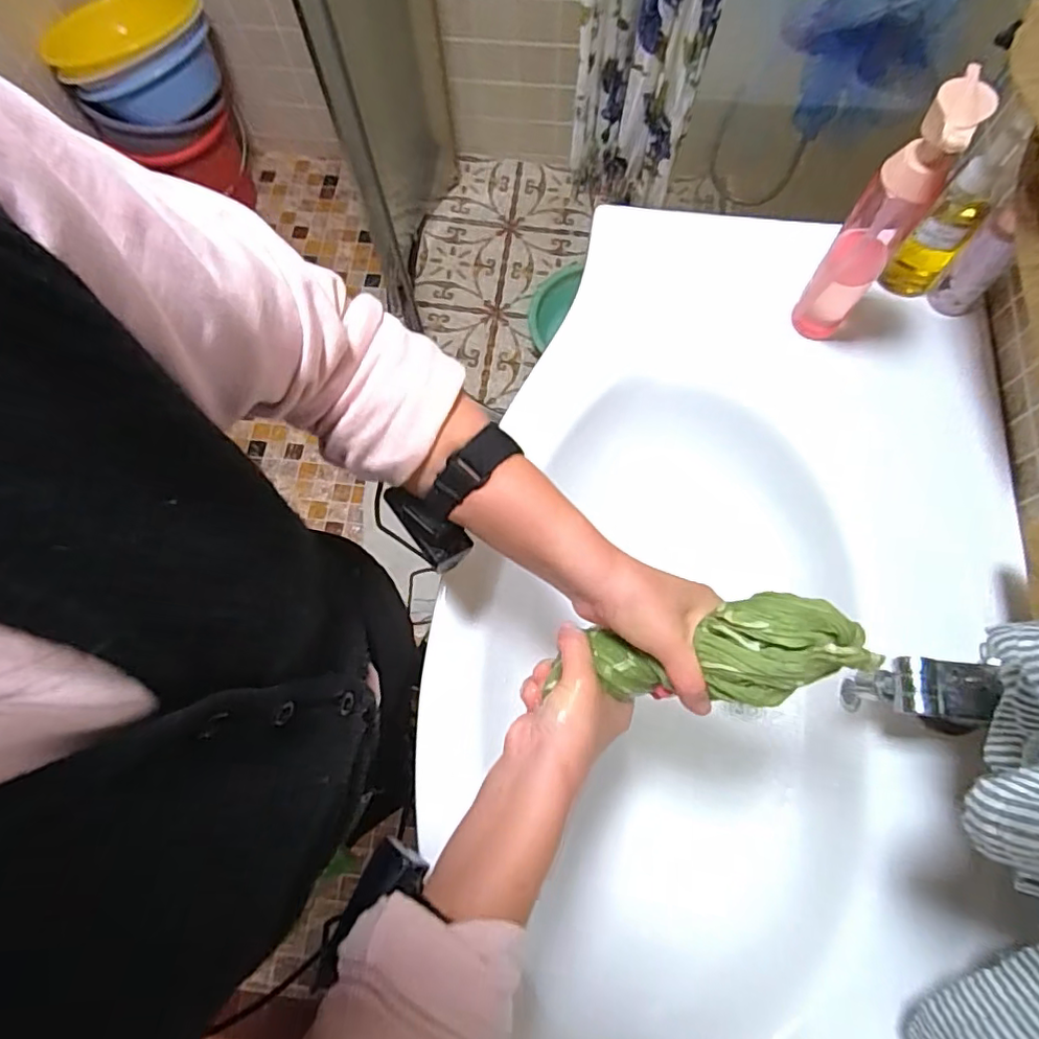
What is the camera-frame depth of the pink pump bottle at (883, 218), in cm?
52.3
